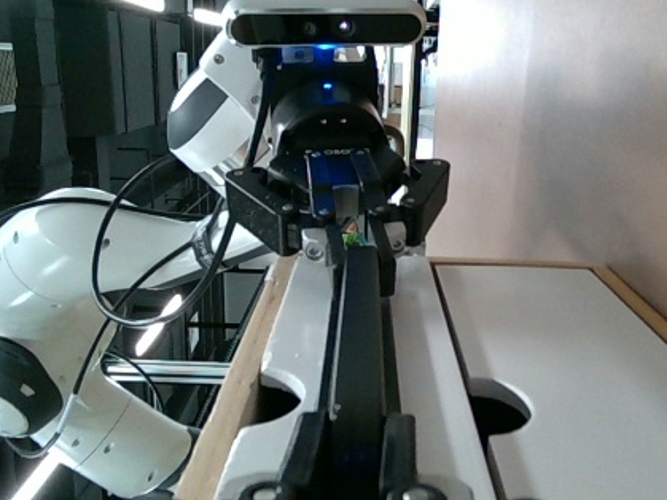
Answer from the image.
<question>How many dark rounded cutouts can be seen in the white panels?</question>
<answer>There are two dark rounded cutouts in the white panels.</answer>
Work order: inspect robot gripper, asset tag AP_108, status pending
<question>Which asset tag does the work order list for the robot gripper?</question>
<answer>The work order lists asset tag AP_108.</answer>
<question>depth of the white panel at (x=604, y=400)
Use a full sentence.</question>
<answer>The depth at the white panel at (x=604, y=400) is 21.6 cm.</answer>
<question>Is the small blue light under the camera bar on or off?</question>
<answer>It is on.</answer>
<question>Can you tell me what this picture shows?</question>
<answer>A white robot arm with a black gripper and a camera mounted on it reaches over white panels with wooden edging, with dark equipment and bright lights in the background.</answer>
<question>Say the depth of the bar at (x=357, y=338). Use a full sentence.</question>
<answer>The bar at (x=357, y=338) has a depth from the camera of 18.8 cm.</answer>
